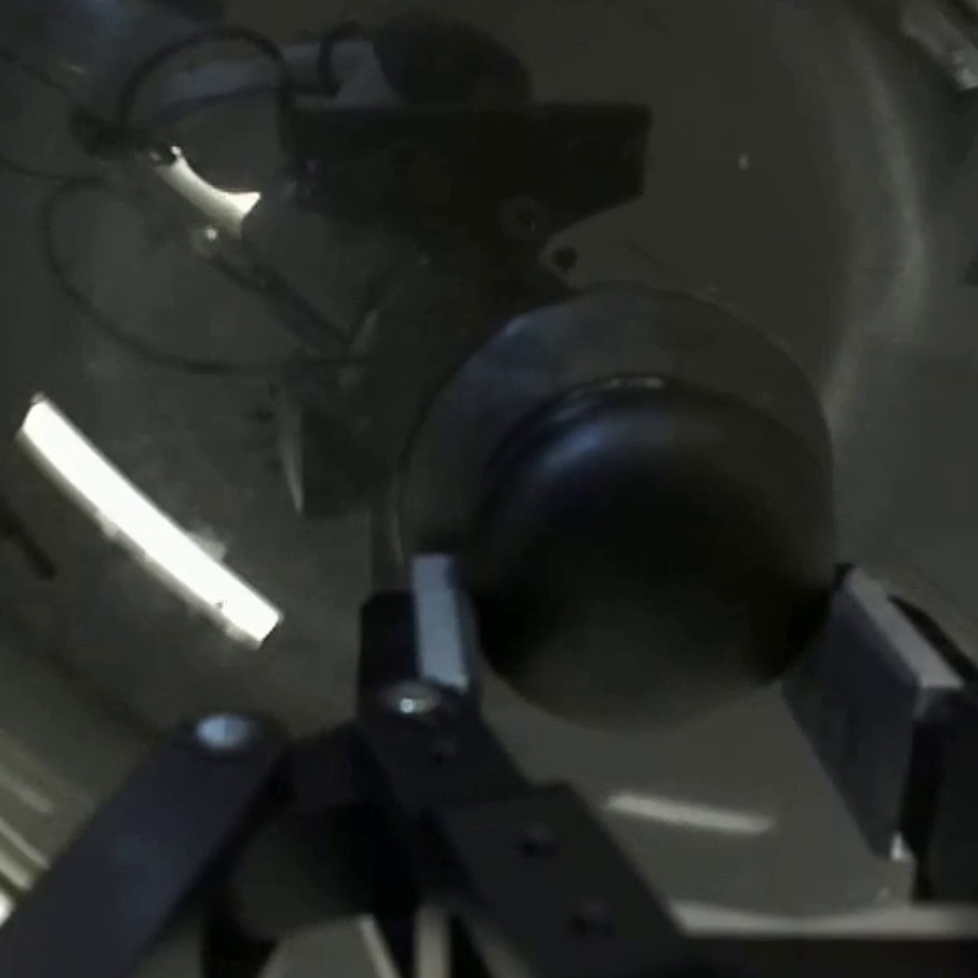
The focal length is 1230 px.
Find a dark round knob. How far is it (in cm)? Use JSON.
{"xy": [645, 531], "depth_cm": 14.7}
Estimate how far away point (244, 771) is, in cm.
11.3
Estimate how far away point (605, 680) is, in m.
0.156
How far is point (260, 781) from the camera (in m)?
0.112
